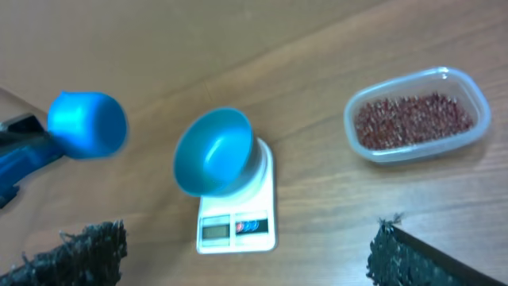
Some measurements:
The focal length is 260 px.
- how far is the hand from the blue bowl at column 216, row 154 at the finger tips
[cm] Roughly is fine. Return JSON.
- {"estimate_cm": 43}
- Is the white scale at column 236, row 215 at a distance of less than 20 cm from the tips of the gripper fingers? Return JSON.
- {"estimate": false}
